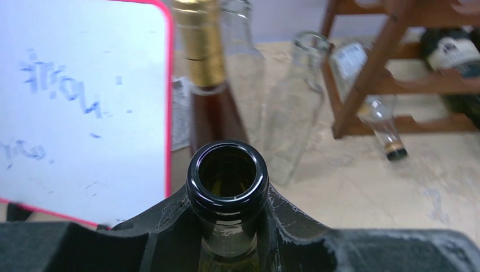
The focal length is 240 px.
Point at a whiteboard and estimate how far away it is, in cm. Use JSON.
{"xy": [85, 48], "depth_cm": 26.9}
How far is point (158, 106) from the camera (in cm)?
27.1
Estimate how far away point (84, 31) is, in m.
0.263
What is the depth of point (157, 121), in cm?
27.6
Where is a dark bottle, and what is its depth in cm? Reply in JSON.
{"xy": [227, 175], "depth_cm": 11.3}
